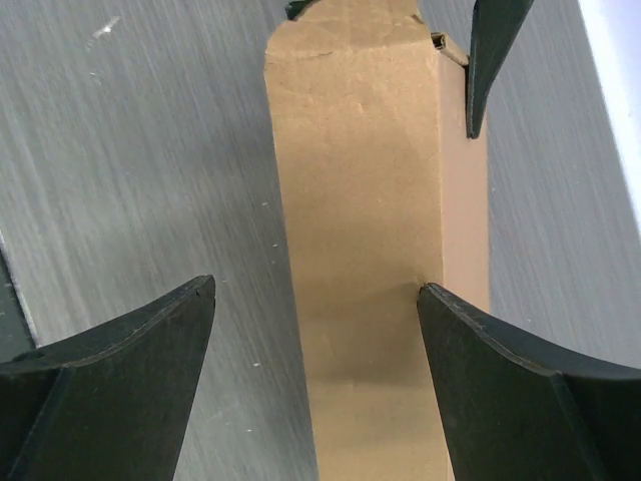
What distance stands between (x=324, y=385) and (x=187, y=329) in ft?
0.236

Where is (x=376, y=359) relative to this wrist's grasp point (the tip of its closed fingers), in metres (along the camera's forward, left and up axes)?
(0.012, -0.025, -0.031)

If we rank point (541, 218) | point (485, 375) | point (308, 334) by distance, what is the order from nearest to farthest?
point (485, 375), point (308, 334), point (541, 218)

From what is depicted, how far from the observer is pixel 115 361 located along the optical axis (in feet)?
0.260

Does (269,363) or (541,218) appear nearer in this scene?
(269,363)

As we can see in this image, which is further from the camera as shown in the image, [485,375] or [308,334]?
[308,334]

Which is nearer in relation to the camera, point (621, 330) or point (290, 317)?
point (290, 317)

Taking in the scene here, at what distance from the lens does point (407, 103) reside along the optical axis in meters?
0.135

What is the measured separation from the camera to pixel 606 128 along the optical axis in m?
0.530

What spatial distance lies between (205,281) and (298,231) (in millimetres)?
39

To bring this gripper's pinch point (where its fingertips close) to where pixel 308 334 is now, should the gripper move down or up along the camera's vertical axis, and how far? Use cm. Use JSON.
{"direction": "down", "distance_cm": 2.1}

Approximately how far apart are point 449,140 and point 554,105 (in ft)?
1.415

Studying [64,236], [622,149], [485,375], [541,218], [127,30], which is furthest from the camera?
[622,149]

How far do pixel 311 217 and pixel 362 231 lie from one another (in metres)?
0.020

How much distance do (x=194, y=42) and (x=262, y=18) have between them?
0.065 m

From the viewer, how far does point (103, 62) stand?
0.904ft

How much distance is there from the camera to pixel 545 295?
0.450m

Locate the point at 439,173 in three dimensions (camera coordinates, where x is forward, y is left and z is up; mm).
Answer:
(140, -42, 24)

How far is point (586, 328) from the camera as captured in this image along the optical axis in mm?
478

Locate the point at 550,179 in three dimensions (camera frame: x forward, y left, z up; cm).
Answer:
(47.1, -27.6, 7.3)

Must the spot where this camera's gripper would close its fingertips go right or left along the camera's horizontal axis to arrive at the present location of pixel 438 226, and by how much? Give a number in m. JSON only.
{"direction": "right", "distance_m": 0.046}

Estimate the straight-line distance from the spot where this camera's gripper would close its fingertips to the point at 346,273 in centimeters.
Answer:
1.4

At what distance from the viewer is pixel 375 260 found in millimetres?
151

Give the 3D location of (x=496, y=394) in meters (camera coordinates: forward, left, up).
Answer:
(0.084, -0.038, -0.033)

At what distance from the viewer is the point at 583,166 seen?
1.644 feet

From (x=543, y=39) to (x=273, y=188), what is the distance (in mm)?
413

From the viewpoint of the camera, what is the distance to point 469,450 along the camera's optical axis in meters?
0.099
